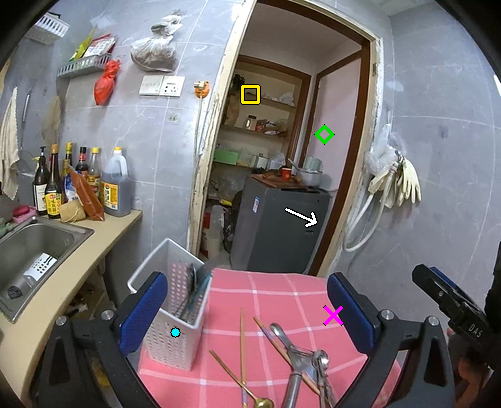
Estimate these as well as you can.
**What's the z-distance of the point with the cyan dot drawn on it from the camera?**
7.0 inches

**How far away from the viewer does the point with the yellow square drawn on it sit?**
66.4 inches

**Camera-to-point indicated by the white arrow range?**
50.8 inches

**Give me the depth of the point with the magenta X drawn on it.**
14.7 inches

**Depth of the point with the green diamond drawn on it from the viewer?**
57.1 inches

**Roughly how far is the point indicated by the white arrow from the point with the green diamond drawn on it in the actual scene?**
30.6 inches

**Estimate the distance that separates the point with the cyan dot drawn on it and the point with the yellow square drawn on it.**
81.3 inches

